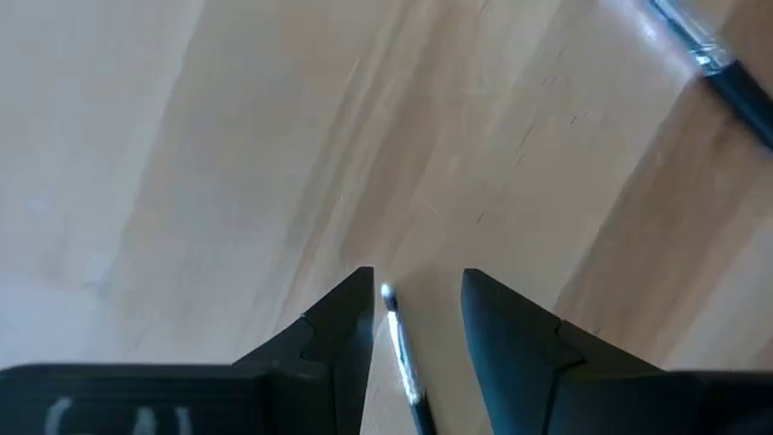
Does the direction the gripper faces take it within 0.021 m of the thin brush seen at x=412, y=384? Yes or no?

no

